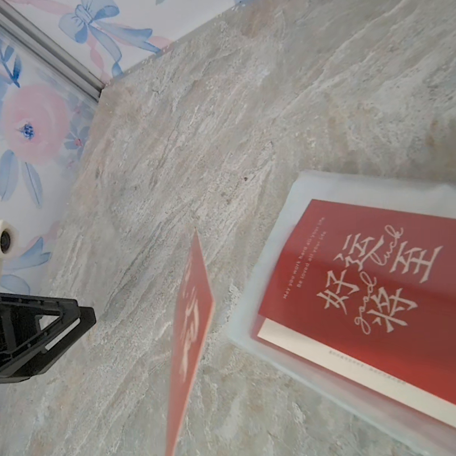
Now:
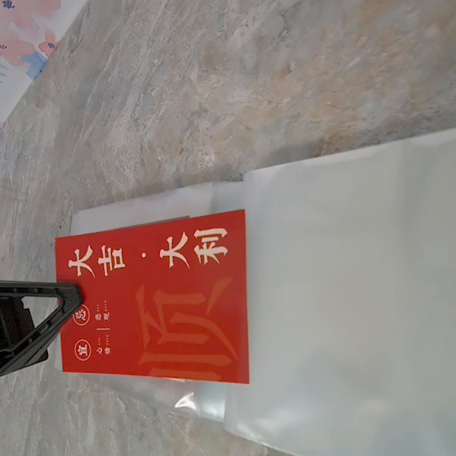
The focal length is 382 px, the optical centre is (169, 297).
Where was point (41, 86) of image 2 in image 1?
[257, 12]
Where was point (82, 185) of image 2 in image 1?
[301, 140]
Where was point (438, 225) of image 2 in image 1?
out of view
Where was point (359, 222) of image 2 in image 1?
out of view
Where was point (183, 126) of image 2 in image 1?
out of view
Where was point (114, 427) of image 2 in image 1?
[279, 435]
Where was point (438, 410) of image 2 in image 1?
out of view
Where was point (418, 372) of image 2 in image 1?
out of view
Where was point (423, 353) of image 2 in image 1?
out of view
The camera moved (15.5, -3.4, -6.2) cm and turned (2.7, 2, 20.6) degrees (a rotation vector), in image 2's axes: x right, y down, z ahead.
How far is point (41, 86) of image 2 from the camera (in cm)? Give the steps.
Match in image 1: (257, 12)
Lens distortion: small, but non-square pixels can throw off triangulation
Depth: about 53.1 cm
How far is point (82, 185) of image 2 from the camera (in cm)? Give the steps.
Match in image 1: (301, 140)
Lens distortion: small, but non-square pixels can throw off triangulation
Depth: about 42.6 cm
